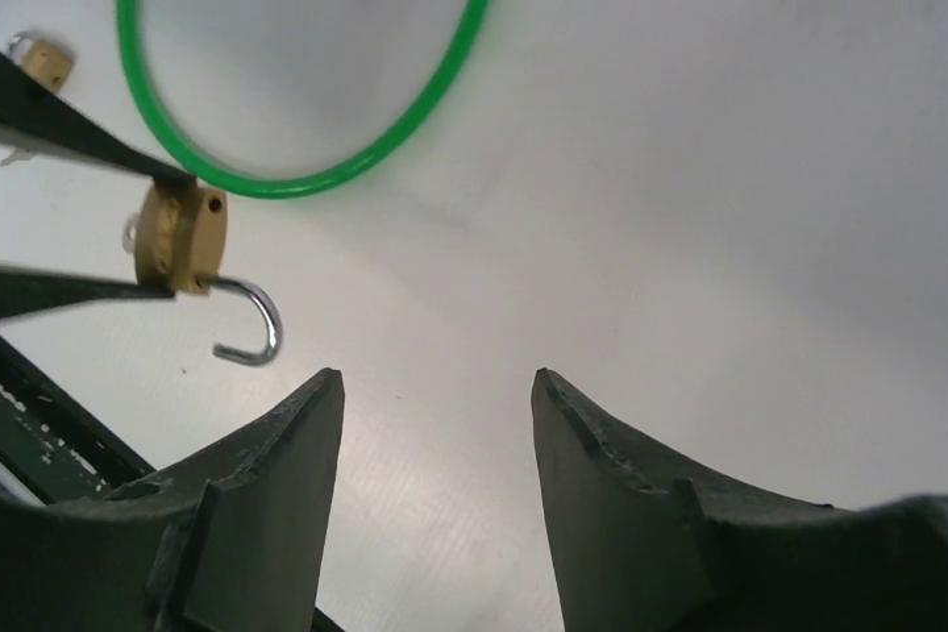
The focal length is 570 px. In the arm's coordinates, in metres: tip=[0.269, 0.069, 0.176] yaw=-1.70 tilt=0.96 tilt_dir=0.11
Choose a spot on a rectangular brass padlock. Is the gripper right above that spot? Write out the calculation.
Rectangular brass padlock: at (182, 220)
Spot straight below the gripper: (538, 356)
Offset right in the image ≈ -0.134 m
Offset up in the image ≈ 0.060 m
Image right, in the arm's axes = (cos(yaw), sin(yaw)) = (cos(-1.70), sin(-1.70)) = (-0.129, -0.992)
Image up, in the arm's axes = (-sin(yaw), cos(yaw)) = (0.992, -0.129)
Move = offset right × image right + offset up × image up = -0.134 × (-0.129, -0.992) + 0.060 × (0.992, -0.129) = (0.077, 0.125) m
Target = tip + move = (0.269, 0.069) + (0.077, 0.125) = (0.346, 0.194) m
Length of the move = √(0.077² + 0.125²) = 0.147 m
Lined up (within 0.02 m)? 0.147 ≥ 0.02, so no
